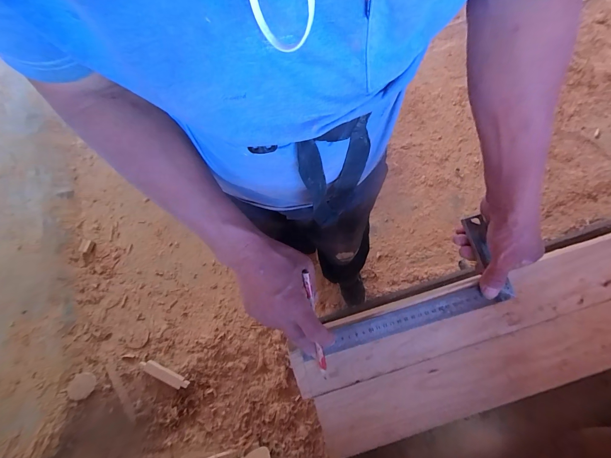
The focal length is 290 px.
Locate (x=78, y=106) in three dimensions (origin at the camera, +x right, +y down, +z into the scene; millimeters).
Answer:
(-211, -114, 273)

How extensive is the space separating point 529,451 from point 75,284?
1524 millimetres

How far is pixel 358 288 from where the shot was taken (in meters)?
1.19

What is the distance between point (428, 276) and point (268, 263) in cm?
109.3

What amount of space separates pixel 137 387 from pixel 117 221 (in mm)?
713

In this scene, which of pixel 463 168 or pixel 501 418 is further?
pixel 463 168

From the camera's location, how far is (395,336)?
40.1 centimetres

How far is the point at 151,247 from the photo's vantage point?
1300 millimetres

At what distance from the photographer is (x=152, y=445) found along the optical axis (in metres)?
1.12

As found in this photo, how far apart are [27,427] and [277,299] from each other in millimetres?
1350

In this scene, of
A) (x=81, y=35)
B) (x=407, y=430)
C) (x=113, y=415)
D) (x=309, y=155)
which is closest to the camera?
(x=81, y=35)

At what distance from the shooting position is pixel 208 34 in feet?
0.64

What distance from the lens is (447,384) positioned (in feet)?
1.26

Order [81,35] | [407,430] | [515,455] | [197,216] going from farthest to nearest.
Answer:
[515,455] → [407,430] → [197,216] → [81,35]

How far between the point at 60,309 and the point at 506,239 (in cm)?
149.2

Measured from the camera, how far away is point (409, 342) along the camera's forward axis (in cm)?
39.7

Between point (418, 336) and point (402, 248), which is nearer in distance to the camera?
point (418, 336)

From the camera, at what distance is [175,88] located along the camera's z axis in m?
0.22

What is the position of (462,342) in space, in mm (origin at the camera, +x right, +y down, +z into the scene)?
(212, 153, 397)

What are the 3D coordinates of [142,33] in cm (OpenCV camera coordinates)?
(-10.2, -12.3, 18.4)

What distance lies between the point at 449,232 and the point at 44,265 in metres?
1.69

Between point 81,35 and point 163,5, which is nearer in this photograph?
point 163,5

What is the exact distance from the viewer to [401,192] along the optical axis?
136.6 cm
